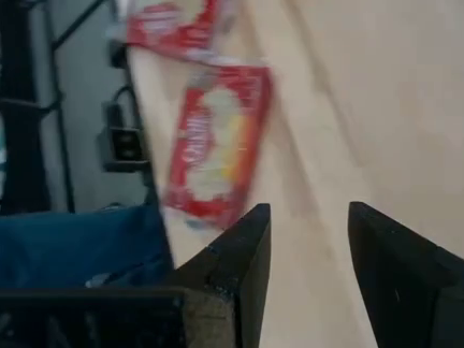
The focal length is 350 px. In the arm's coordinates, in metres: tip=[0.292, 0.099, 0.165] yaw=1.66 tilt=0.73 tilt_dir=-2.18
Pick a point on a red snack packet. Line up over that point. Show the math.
Red snack packet: pixel (226, 102)
Going straight down, the gripper lands at: (422, 198)
Error right in the picture ≈ -0.173 m
Error up in the picture ≈ 0.090 m
Picture right, in the arm's axes = (cos(yaw), sin(yaw)) = (cos(1.66), sin(1.66)) = (-0.089, 0.996)
Picture up, in the arm's axes = (-sin(yaw), cos(yaw)) = (-0.996, -0.089)
Move = error right · picture right + error up · picture up = -0.173 · (-0.089, 0.996) + 0.090 · (-0.996, -0.089) = (-0.074, -0.180) m
Target = tip + move = (0.292, 0.099) + (-0.074, -0.180) = (0.218, -0.081) m
Length of the move = √((-0.074)² + (-0.180)²) = 0.195 m
Lined up to begin with (within 0.02 m)? 0.195 ≥ 0.02, so no
